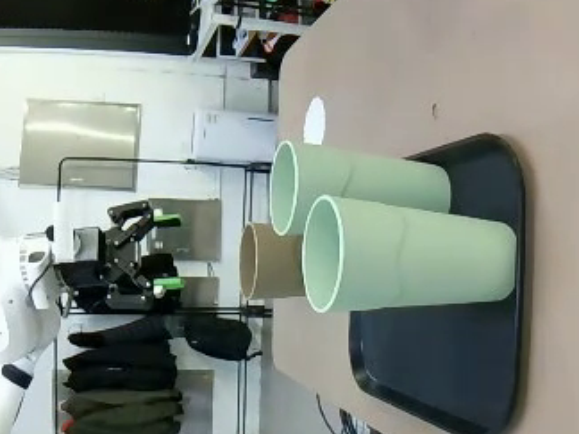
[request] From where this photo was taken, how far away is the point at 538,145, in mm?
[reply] 484
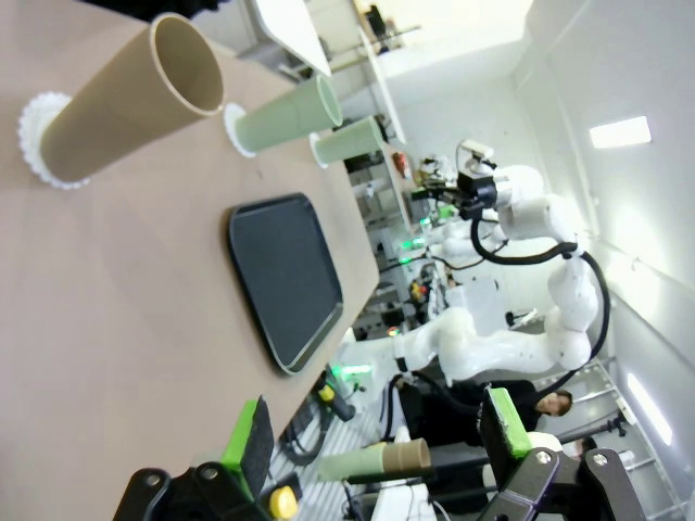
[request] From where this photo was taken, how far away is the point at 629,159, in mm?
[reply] 2681
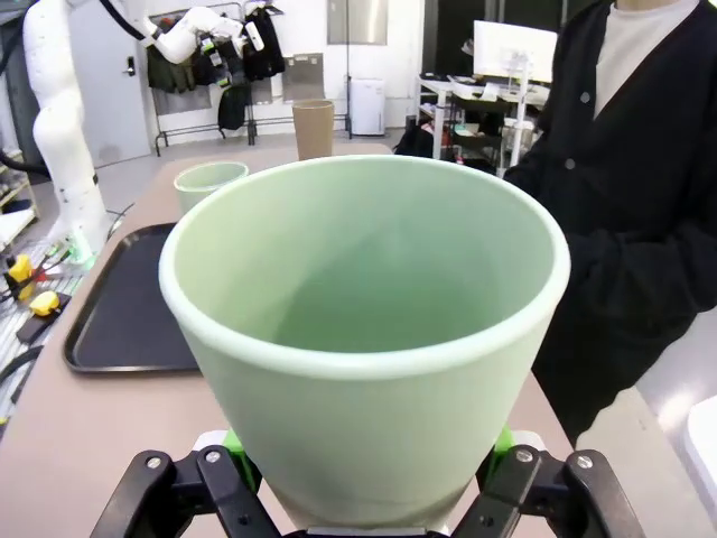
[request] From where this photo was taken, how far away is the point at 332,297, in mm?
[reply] 132
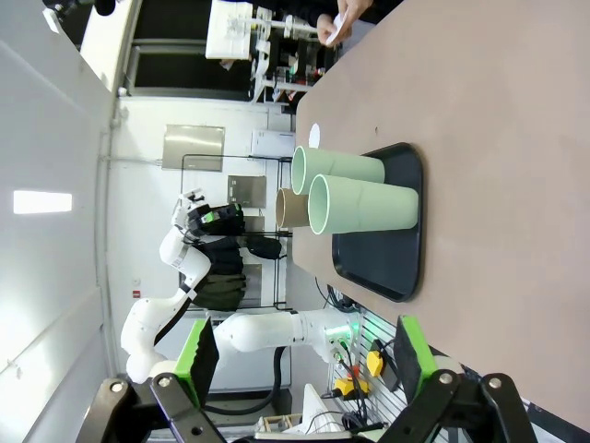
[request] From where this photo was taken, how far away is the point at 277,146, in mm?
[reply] 4271
